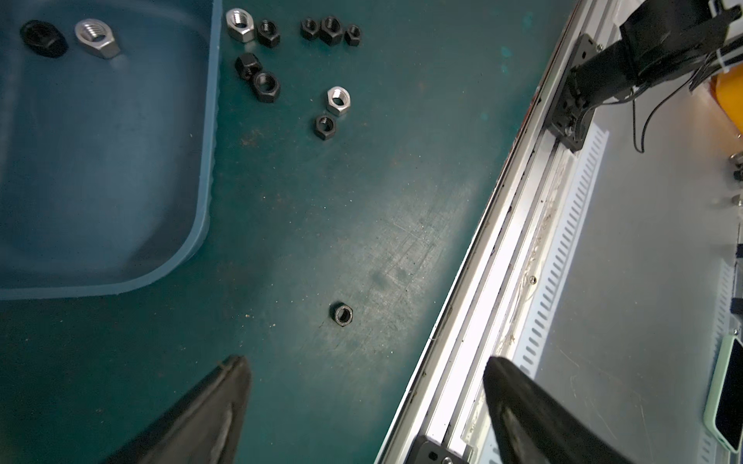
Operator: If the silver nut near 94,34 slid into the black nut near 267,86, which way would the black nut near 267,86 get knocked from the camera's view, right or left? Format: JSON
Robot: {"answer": "right"}
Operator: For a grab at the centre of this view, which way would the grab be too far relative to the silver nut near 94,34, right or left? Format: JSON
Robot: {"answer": "right"}
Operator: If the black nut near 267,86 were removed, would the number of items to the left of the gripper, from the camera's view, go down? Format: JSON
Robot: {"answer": "yes"}
